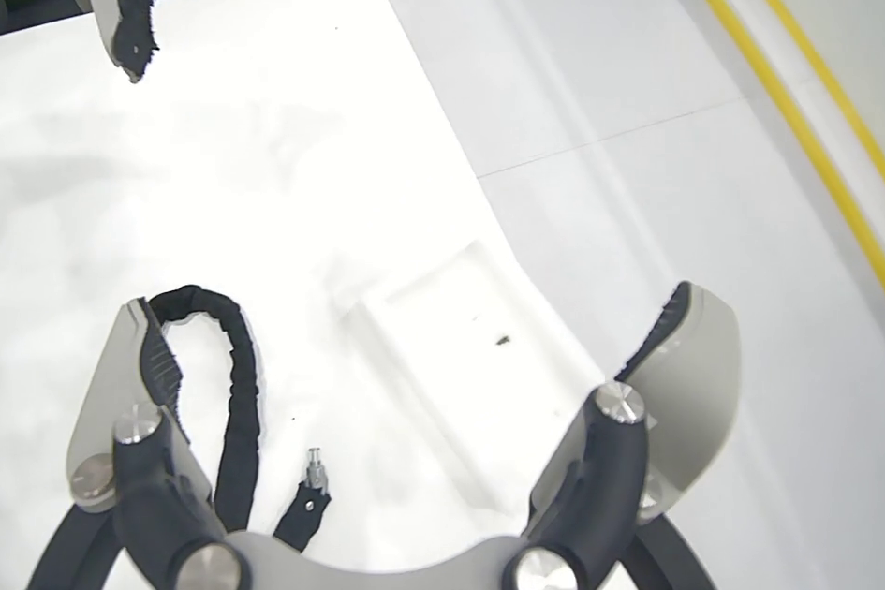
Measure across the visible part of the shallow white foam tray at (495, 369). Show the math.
Real span: about 16.6 cm
Edges: (427, 417), (564, 325)
Span in pixels = sqrt((564 - 427)^2 + (417 - 325)^2) = 165 px
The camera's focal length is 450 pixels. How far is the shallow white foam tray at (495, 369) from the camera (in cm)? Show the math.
Distance from the camera = focal length * real span / span in pixels = 450 * 16.6 / 165 = 45.3 cm
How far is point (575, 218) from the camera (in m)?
1.231
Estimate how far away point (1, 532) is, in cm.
37.5
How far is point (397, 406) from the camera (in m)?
0.456
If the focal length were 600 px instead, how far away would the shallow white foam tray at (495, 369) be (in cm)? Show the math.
Distance from the camera = focal length * real span / span in pixels = 600 * 16.6 / 165 = 60.4 cm
